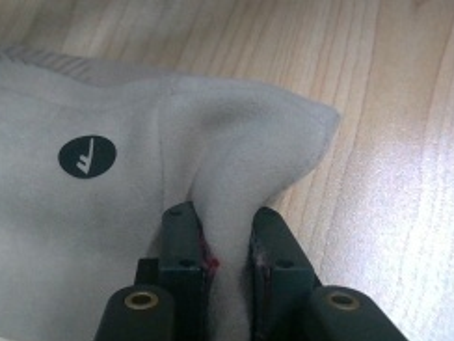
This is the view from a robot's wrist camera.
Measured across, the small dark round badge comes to 0.017 m.
